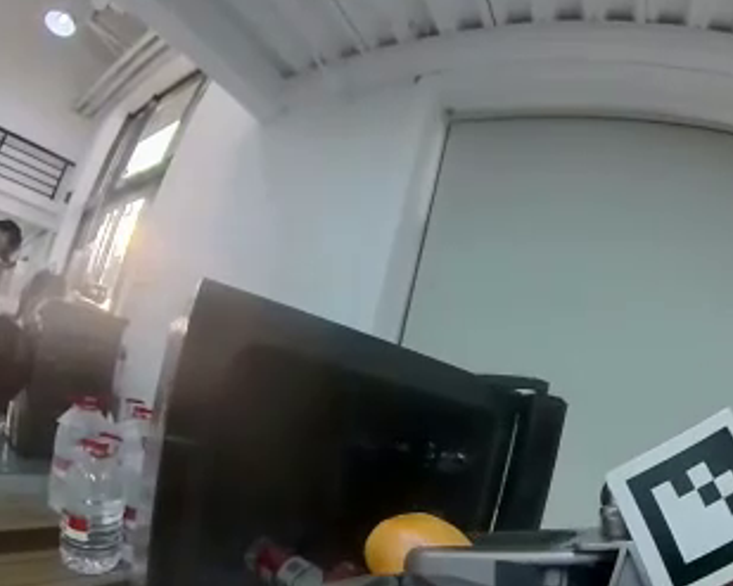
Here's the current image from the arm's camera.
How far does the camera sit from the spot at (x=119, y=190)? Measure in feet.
16 feet.
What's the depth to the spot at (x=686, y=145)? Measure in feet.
5 feet.
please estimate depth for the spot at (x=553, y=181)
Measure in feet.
5 feet.
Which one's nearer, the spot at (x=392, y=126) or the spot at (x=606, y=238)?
The spot at (x=606, y=238).
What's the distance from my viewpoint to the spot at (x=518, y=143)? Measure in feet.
6 feet.
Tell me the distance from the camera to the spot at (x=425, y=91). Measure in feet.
6 feet.
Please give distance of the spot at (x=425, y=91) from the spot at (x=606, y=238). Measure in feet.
4 feet.
